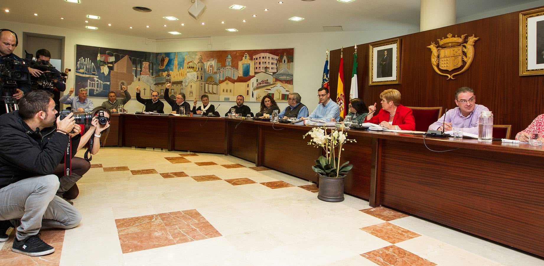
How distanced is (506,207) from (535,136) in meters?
0.51

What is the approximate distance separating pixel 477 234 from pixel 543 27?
2913 mm

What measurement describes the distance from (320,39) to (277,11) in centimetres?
186

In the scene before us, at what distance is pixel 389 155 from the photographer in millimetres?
2771

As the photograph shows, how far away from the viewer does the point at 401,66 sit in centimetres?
521

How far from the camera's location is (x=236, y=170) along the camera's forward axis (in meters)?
4.52

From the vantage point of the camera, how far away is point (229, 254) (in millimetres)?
1833

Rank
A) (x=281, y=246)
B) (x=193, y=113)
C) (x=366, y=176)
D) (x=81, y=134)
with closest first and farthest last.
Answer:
(x=281, y=246) → (x=81, y=134) → (x=366, y=176) → (x=193, y=113)

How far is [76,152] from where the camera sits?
7.46 ft

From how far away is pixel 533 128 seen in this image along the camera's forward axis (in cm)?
262

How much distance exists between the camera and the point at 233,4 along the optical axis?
19.0 feet

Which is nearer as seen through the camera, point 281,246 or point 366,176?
point 281,246

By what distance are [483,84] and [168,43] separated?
780 cm

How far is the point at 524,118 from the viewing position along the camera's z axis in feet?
12.5

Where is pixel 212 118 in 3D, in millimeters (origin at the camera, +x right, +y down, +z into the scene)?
(-1168, -285, 6109)

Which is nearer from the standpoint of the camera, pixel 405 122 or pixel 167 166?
pixel 405 122

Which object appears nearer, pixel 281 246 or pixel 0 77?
pixel 281 246

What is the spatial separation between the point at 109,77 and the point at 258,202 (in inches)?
291

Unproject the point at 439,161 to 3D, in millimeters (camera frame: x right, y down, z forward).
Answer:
(1276, 220, 2391)

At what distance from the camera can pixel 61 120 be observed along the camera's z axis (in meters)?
1.84

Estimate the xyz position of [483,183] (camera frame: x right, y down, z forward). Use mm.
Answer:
(1437, 346, 2125)

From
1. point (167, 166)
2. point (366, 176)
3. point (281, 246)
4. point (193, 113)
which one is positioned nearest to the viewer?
point (281, 246)

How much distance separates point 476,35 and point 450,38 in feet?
1.05
